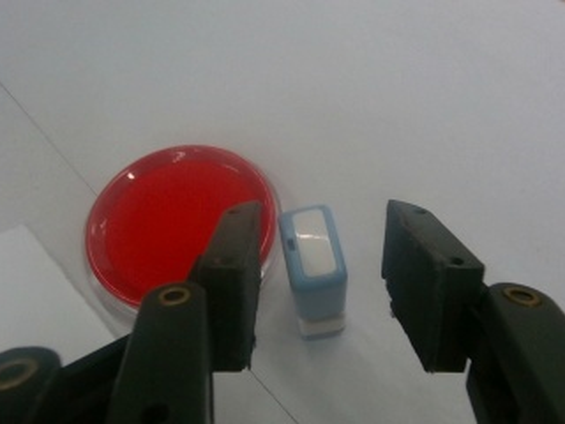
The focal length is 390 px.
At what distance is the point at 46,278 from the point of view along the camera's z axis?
0.158 meters

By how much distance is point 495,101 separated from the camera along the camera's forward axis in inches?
7.97

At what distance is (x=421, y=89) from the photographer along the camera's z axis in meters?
0.209

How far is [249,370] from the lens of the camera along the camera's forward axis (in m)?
0.138

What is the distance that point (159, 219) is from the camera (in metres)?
0.156

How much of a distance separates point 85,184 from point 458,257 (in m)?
0.169

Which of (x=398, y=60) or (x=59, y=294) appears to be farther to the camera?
(x=398, y=60)

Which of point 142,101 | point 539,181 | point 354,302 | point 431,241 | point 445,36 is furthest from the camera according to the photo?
point 445,36

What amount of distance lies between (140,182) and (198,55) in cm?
10.2

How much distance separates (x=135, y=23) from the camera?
9.64 inches

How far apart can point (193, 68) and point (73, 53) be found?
76 mm

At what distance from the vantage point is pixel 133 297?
0.459ft

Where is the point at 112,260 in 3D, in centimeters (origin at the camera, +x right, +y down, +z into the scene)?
(-6.5, 1.9, 14.7)

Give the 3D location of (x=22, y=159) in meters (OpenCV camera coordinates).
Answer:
(-0.129, -0.026, 0.191)

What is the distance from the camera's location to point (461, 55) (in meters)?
0.222

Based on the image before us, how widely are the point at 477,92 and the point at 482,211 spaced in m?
0.076

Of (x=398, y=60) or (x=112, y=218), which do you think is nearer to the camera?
(x=112, y=218)
